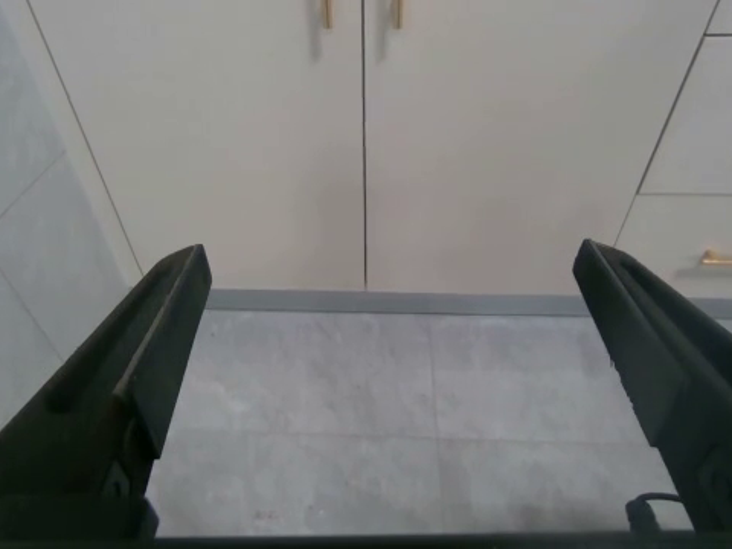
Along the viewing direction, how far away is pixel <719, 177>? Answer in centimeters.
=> 71 centimeters
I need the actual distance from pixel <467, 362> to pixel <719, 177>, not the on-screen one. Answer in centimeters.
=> 48 centimeters
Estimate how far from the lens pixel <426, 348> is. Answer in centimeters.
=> 93 centimeters
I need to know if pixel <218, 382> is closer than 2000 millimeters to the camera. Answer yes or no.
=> yes
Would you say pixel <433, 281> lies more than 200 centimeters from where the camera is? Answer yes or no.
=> no
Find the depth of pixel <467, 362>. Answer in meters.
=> 0.91 meters
